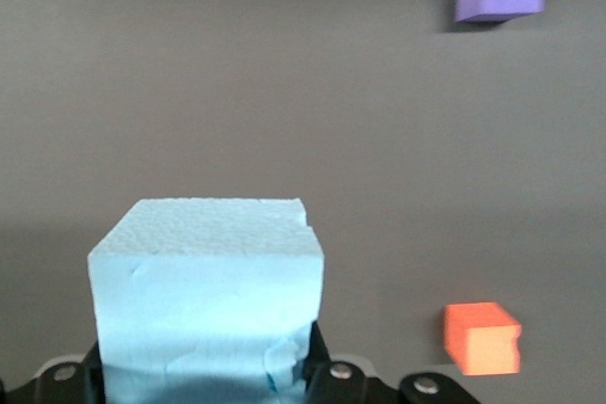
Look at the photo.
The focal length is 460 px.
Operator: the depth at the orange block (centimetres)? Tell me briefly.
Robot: The orange block sits 54.1 centimeters from the camera.
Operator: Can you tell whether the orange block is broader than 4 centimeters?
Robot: yes
